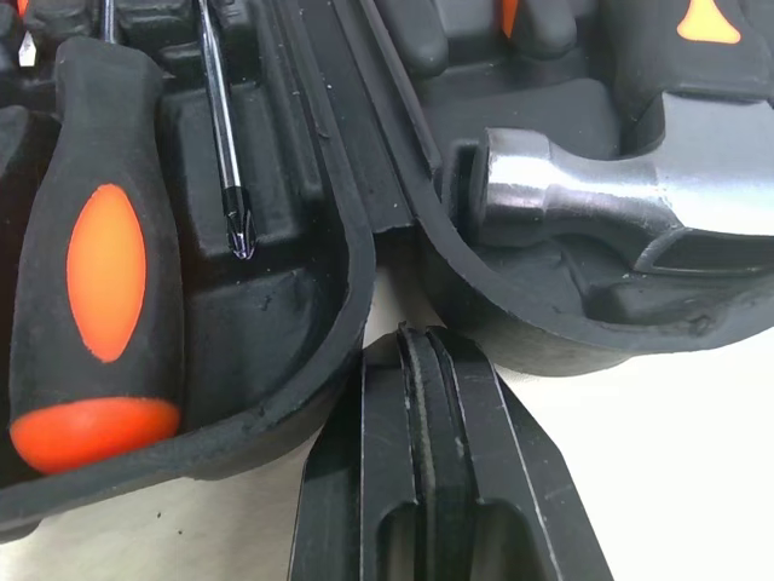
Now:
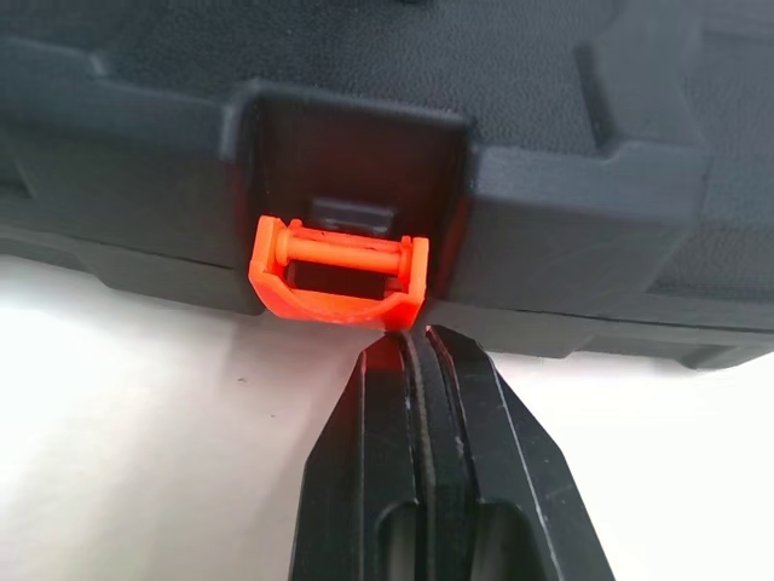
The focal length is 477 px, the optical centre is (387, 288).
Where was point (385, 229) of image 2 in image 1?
moved
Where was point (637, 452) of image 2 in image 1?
[638, 415]
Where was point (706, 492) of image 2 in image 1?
[720, 471]
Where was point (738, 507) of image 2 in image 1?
[759, 494]
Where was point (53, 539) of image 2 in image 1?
out of view
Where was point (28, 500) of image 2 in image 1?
out of view
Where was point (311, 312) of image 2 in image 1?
moved
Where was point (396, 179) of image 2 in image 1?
moved
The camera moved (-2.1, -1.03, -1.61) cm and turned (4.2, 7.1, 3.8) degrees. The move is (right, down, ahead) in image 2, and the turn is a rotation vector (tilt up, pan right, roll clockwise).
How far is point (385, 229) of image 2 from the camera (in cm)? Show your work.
Same point in image 1: it moved, so can't triangulate
Estimated depth: about 8.2 cm
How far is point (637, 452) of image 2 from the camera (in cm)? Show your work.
Same point in image 1: (638, 415)
Lens distortion: small
Corrected for the turn = (638, 415) rotated by (-4.2, -7.1, -3.8) degrees = (580, 430)
Shift in x = 580 - 637 = -57 px
Pixels from centre = 580 - 387 = 193 px
Depth = (focal length * move right - pixels from centre * move ahead) / shift = (477 * (-2.1) - 193 * (-1.61)) / (-57) = (-1001.7 - (-310.73)) / (-57) = -690.97 / (-57) = 12.1 cm
